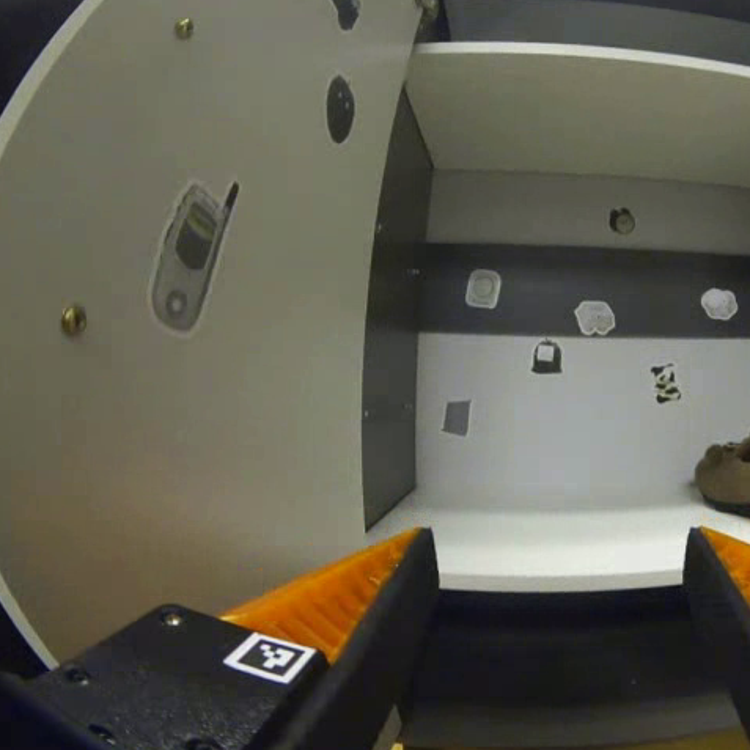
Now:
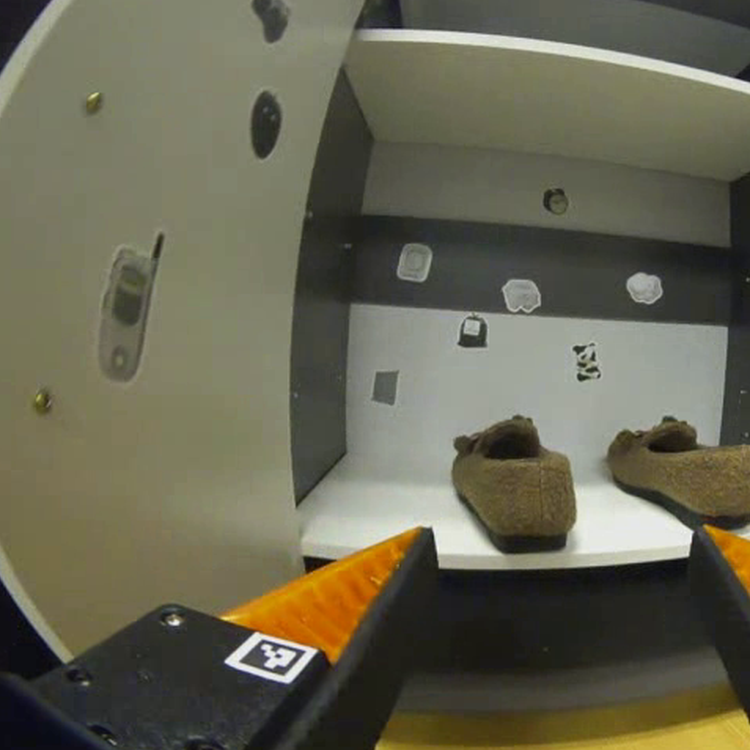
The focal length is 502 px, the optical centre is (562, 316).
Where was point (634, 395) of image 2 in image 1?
[717, 414]
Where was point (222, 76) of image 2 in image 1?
[301, 47]
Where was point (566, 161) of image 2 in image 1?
[629, 180]
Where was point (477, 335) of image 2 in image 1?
[551, 361]
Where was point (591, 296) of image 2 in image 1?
[666, 315]
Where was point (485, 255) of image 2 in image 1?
[554, 278]
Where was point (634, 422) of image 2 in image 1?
[722, 437]
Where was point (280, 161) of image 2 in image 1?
[355, 149]
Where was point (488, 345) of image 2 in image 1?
[563, 370]
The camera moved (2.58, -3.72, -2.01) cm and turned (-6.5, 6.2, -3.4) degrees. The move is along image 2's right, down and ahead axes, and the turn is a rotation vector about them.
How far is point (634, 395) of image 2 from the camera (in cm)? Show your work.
Match in image 1: (717, 414)
Lens distortion: too large to triangulate
Estimated depth ≈ 61.9 cm
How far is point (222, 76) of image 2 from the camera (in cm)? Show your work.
Match in image 1: (301, 47)
Lens distortion: too large to triangulate
Estimated depth ≈ 15.5 cm
